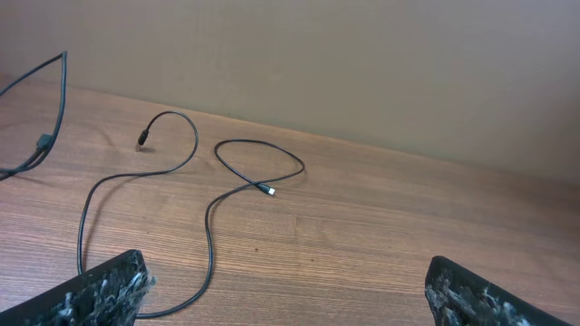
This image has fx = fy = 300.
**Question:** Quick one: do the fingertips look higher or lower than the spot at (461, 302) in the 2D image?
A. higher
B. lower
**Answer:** A

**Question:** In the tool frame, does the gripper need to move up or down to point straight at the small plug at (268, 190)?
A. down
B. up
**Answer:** A

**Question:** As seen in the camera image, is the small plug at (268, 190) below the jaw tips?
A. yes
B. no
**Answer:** B

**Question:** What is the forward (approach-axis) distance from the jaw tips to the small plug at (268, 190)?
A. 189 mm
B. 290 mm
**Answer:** B

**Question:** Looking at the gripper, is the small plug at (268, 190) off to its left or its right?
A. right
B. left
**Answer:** B

